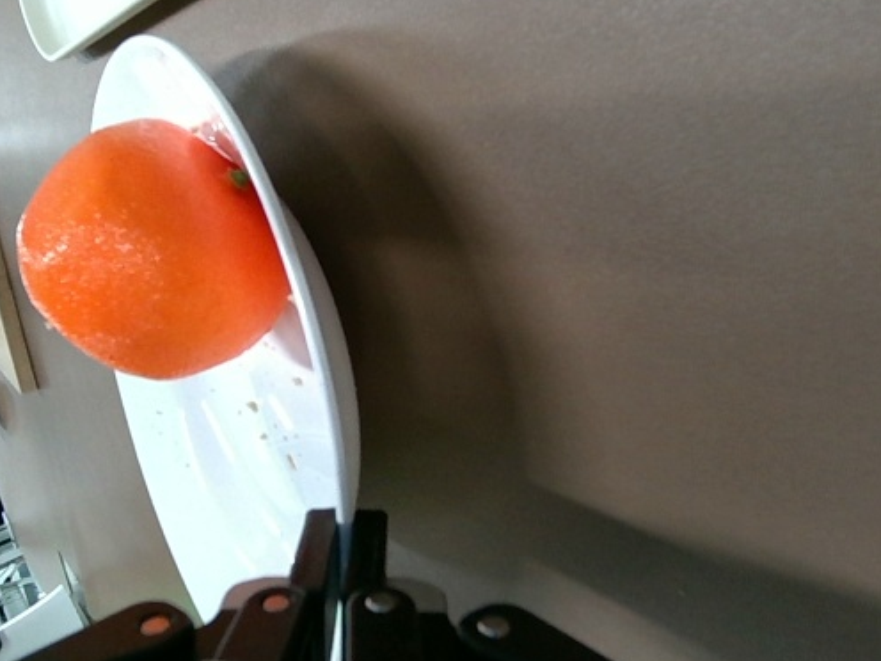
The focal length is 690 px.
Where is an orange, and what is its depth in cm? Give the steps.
Position in the image: (148, 254)
Edge pixels: (47, 178), (264, 332)
Size in the image = √((264 - 47)² + (332 - 178)²) = 266 px
True size ≈ 7.2 cm
Depth = focal length × true size / size in the image = 690 × 7.2 / 266 = 18.7 cm
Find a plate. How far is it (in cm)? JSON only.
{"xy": [246, 443], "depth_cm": 25.9}
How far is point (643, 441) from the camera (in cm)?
14.5
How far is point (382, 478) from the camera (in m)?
0.227
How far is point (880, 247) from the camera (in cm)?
10.2
